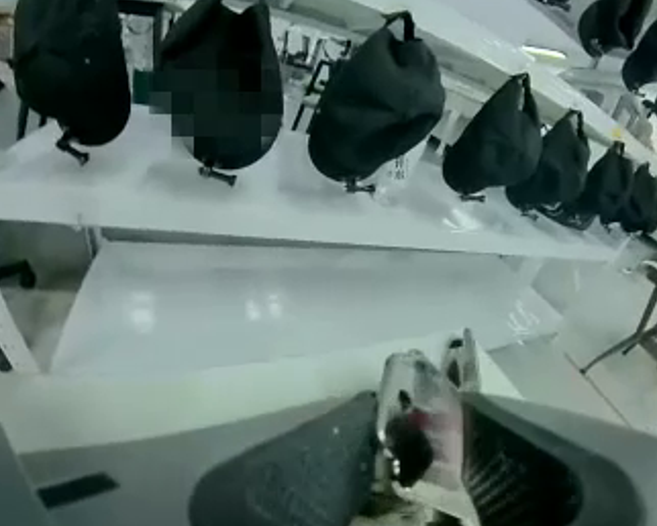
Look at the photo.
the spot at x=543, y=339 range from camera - 1381 mm.
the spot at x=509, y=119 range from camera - 418 mm.
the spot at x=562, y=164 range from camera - 488 mm.
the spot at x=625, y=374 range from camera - 1178 mm.
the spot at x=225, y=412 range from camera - 137 mm.
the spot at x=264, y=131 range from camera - 382 mm.
